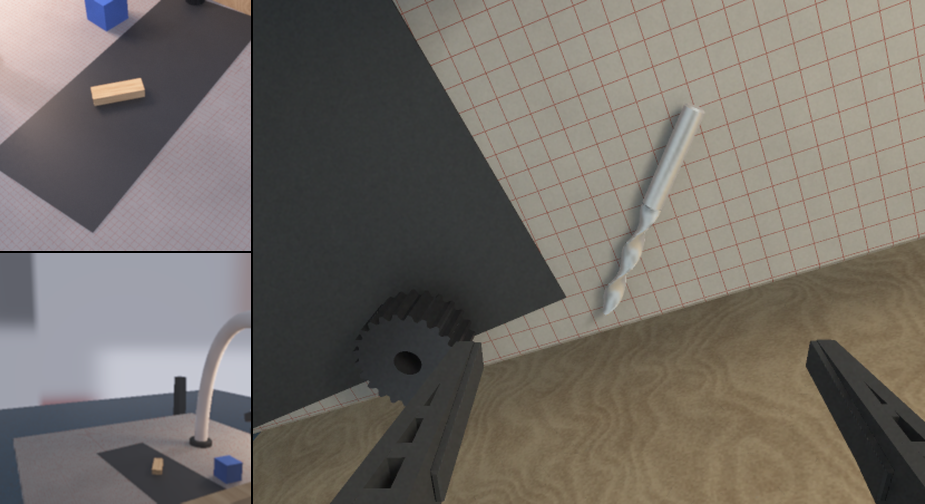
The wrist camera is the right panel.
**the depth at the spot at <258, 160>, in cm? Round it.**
20 centimetres

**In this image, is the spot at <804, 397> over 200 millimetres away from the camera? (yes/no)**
yes

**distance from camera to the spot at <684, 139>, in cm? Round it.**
18 centimetres

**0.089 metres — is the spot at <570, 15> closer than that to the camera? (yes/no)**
no

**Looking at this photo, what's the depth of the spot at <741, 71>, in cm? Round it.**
18 centimetres

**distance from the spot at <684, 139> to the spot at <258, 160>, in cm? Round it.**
15 centimetres

